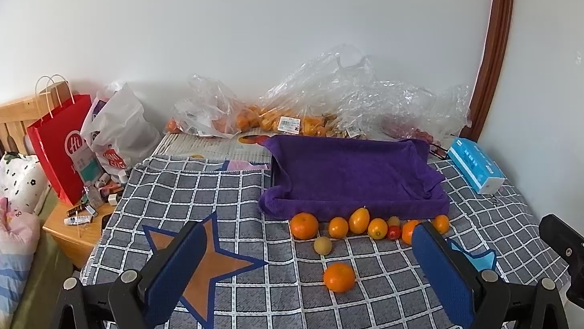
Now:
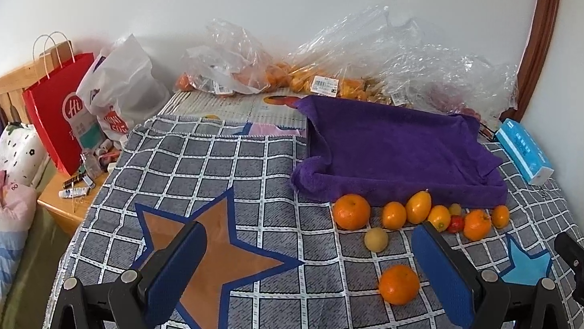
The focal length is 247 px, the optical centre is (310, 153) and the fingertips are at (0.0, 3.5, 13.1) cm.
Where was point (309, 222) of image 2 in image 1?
[273, 235]
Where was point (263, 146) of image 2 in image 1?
[238, 179]
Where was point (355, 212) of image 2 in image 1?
[305, 226]
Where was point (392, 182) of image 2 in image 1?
[340, 202]
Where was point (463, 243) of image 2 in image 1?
[402, 247]
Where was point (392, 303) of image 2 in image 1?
[334, 291]
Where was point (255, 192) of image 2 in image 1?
[233, 214]
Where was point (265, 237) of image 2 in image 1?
[240, 246]
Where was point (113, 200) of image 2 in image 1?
[124, 223]
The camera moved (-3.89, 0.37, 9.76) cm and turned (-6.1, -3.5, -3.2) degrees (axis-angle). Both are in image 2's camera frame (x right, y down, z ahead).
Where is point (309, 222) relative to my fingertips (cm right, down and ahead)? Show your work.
Match in image 1: (273, 235)
Lens distortion: too large to triangulate
Depth by eye ≈ 27.1 cm
Right of the camera ≈ -0.1 cm
Down from the camera ≈ 7.8 cm
From the fingertips = (right, down, depth) − fingertips = (-0.1, 7.8, 27.1) − (0.0, 3.5, 13.1) = (-0.1, 4.3, 14.0) cm
Between the fingers? no
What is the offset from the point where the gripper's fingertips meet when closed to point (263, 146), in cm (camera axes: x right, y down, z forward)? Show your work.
Match in image 1: (238, 179)
Lens distortion: small
Without the rotation = (238, 179) rotated by (6.1, 3.5, 3.2) degrees = (254, 149)
Shift in x = 254 − 263 = -9 px, too small to triangulate
Depth by eye ≈ 35.9 cm
Right of the camera ≈ -7.0 cm
Down from the camera ≈ -1.0 cm
From the fingertips = (right, down, depth) − fingertips = (-7.0, -1.0, 35.9) − (0.0, 3.5, 13.1) = (-7.0, -4.5, 22.8) cm
Between the fingers? no
